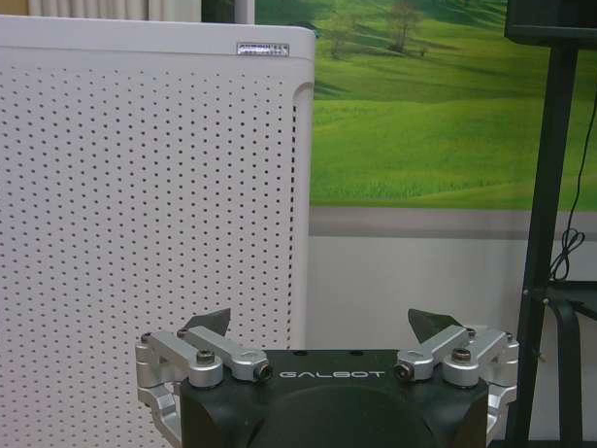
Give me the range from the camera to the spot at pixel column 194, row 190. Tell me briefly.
The spot at pixel column 194, row 190 lies at roughly 53.7 cm from the camera.
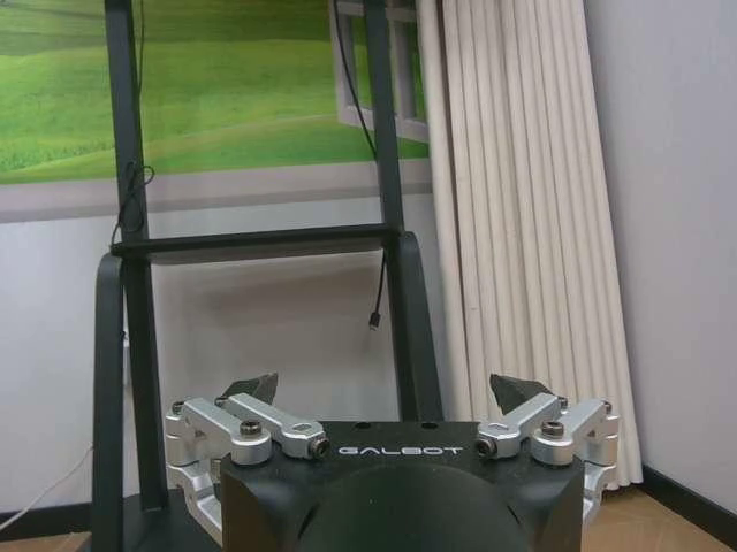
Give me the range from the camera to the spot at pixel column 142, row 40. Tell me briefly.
The spot at pixel column 142, row 40 lies at roughly 101.5 cm from the camera.
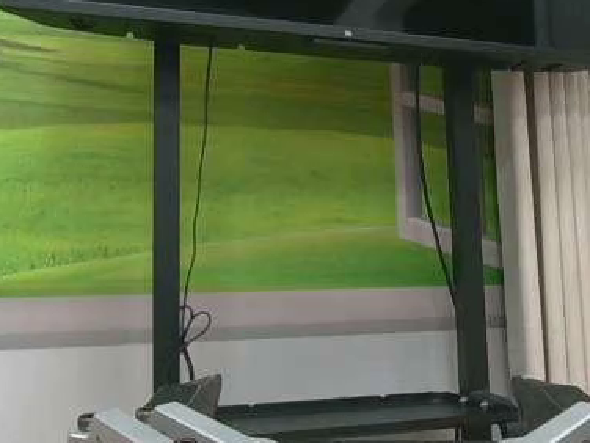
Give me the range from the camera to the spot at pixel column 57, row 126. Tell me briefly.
The spot at pixel column 57, row 126 lies at roughly 108.9 cm from the camera.
